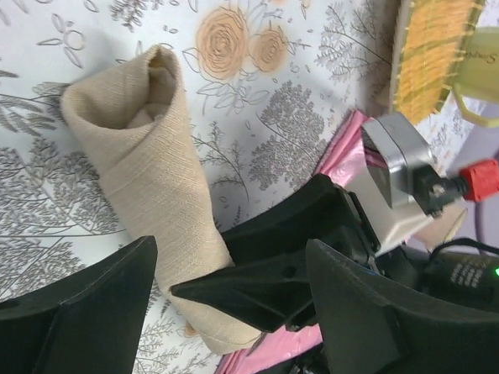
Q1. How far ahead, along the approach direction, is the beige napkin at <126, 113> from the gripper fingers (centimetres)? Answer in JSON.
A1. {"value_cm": 5.8}

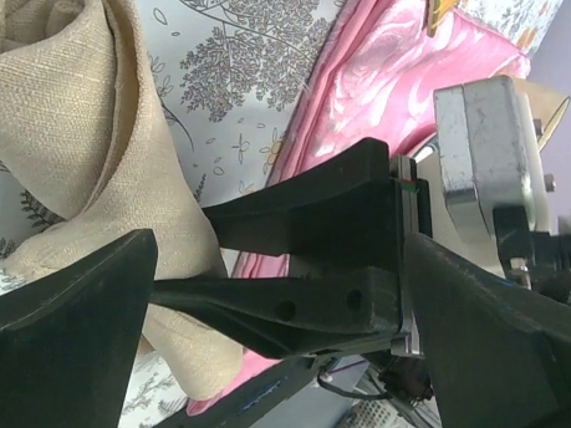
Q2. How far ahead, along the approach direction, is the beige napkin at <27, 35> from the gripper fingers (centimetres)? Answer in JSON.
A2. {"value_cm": 4.7}

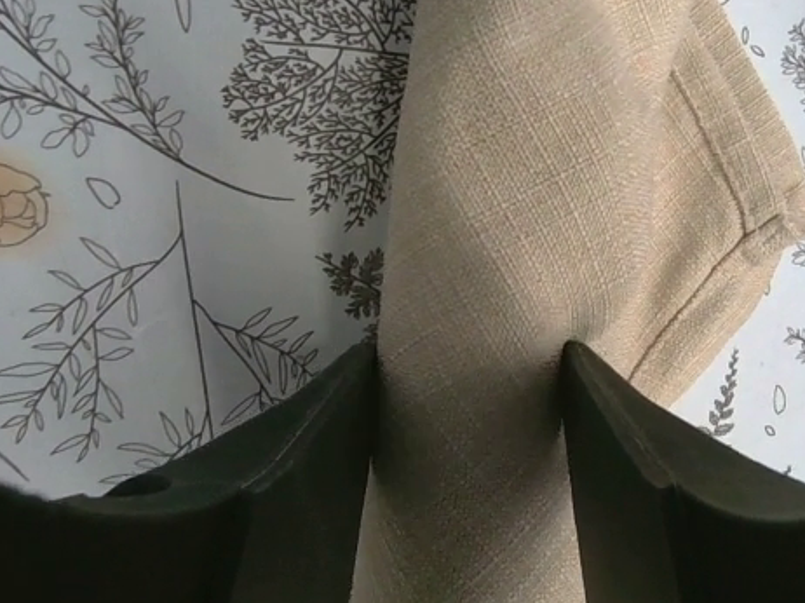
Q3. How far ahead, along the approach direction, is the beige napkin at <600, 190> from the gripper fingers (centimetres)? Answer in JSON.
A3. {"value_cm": 1.3}

